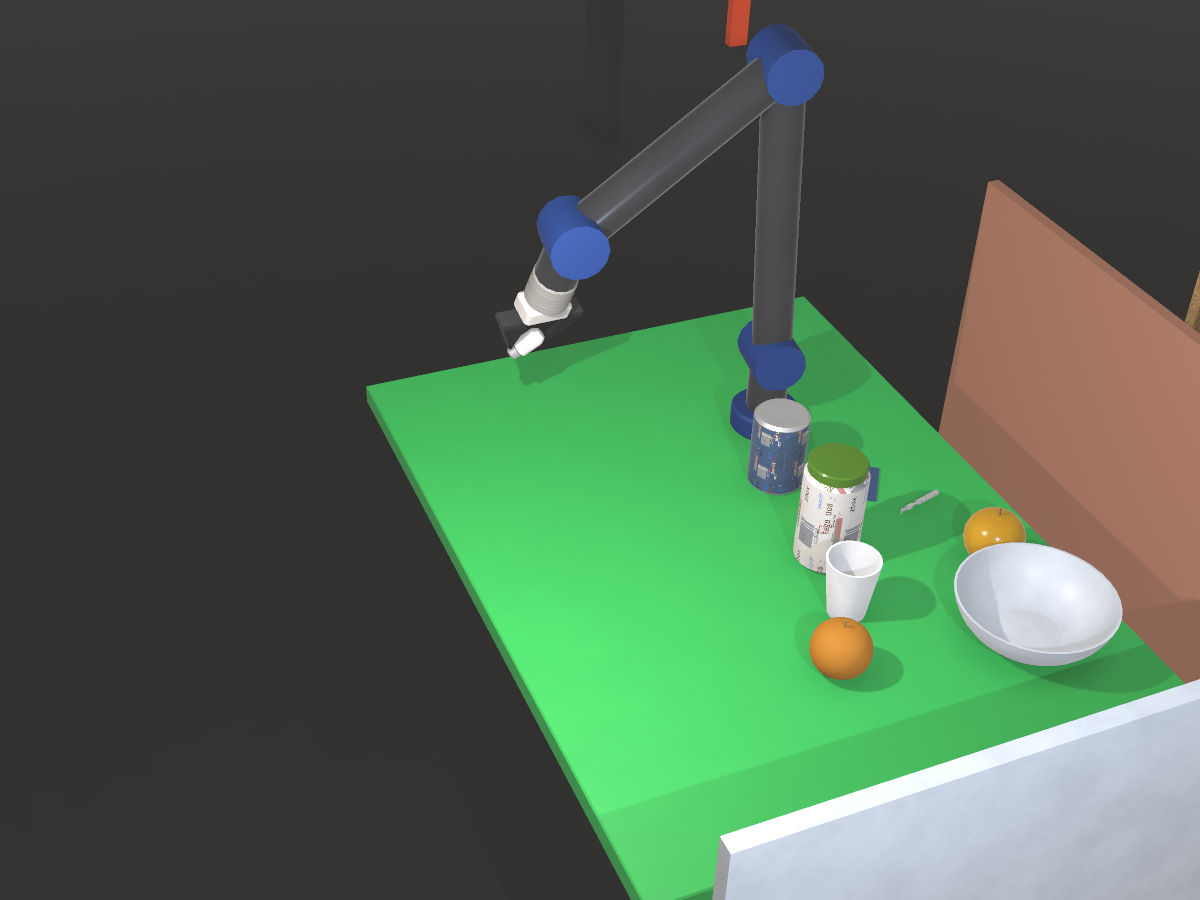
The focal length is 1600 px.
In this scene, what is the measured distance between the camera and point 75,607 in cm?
298.1

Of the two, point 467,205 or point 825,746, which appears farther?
point 467,205

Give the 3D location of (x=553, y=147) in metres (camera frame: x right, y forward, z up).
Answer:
(-0.133, 4.572, 0.867)

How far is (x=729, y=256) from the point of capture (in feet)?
13.471

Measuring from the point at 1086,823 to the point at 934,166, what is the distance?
10.810 ft

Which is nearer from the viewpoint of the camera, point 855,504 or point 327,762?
point 855,504

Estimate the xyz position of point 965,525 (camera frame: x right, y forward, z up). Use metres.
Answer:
(0.460, 2.010, -0.095)

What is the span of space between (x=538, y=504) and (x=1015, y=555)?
1.987 ft

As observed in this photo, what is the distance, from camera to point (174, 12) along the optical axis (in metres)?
5.274

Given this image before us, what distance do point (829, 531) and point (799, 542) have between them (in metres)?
0.054

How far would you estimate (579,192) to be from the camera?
4.358m

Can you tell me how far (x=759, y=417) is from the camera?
2064mm

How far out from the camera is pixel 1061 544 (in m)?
2.580

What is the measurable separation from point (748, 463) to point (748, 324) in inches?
7.67

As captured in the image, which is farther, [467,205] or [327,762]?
[467,205]

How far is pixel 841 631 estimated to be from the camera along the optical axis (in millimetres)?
1810

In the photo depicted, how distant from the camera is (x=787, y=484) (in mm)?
2100

